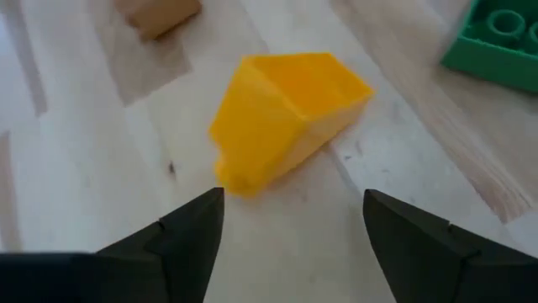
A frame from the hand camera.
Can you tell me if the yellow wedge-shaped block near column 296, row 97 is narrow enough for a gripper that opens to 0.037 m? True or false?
False

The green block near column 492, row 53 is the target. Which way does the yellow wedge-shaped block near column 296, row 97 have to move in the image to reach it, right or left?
Right

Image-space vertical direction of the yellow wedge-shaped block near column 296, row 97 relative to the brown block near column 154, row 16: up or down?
Down

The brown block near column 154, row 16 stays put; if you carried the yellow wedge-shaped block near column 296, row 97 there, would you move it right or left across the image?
Left

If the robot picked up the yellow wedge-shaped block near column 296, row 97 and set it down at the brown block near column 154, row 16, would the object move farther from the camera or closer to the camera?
Farther

